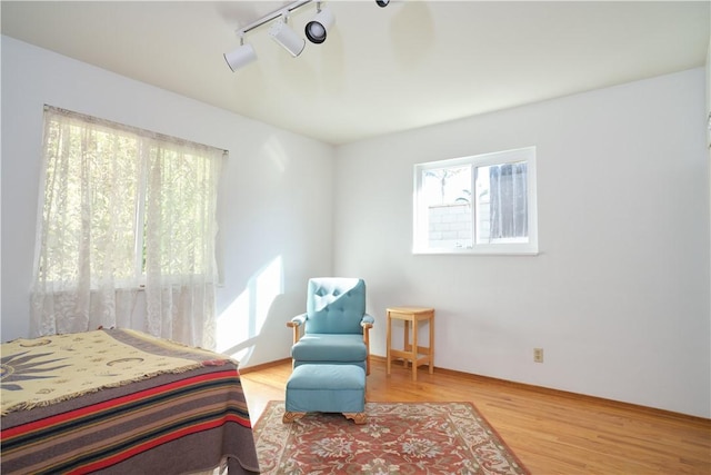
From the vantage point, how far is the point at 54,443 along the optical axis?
125 centimetres

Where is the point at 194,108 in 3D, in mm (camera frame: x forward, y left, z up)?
(3562, 1485, 1192)

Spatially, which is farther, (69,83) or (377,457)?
(69,83)

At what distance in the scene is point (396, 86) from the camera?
10.5 ft

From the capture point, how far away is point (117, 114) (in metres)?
3.02

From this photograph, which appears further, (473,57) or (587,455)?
(473,57)

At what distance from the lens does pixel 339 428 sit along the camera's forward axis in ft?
8.48

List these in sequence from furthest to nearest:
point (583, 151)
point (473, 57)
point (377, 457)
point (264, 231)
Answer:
1. point (264, 231)
2. point (583, 151)
3. point (473, 57)
4. point (377, 457)

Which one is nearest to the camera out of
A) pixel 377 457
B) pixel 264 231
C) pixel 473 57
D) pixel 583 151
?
pixel 377 457

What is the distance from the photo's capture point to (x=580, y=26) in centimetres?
234

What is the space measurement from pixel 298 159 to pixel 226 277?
5.46 ft

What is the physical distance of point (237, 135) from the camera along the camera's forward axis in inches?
154

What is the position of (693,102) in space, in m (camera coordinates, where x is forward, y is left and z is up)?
(2.86, -2.51, 1.00)

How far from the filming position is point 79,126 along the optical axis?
110 inches

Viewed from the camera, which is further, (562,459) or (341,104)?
(341,104)

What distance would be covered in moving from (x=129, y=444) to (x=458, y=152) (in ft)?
11.9

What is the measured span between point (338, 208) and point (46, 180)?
3017 millimetres

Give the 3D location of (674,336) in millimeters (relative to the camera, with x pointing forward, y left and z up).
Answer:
(2861, -2374, -735)

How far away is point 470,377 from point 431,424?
4.08 ft

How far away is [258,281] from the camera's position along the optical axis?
4.07 meters

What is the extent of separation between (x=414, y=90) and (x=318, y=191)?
1.97 metres

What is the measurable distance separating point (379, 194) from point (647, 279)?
2.68 meters

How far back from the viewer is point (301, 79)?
309 centimetres
